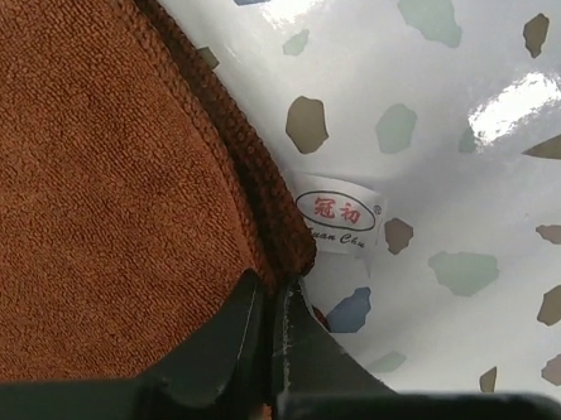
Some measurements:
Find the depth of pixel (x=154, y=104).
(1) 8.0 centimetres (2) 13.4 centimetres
(2)
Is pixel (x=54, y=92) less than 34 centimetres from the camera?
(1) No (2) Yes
(2)
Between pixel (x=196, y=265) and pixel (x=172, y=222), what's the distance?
1.5 centimetres
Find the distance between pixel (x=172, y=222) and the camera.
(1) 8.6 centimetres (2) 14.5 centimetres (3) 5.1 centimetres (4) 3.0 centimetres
(2)
